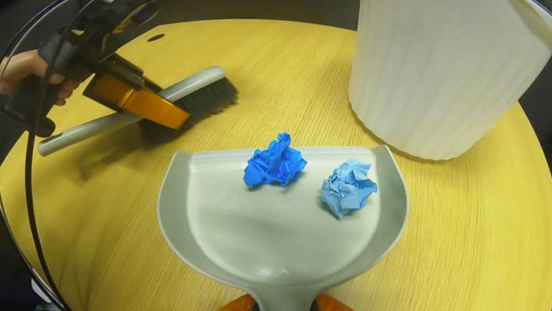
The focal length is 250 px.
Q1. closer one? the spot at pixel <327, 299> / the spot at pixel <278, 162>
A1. spot at pixel <327, 299>

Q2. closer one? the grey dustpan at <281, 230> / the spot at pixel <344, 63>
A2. grey dustpan at <281, 230>

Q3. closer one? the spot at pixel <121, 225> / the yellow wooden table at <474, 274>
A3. yellow wooden table at <474, 274>

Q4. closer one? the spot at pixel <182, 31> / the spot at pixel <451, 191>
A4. spot at pixel <451, 191>

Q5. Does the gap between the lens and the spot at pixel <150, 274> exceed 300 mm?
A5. Nope.

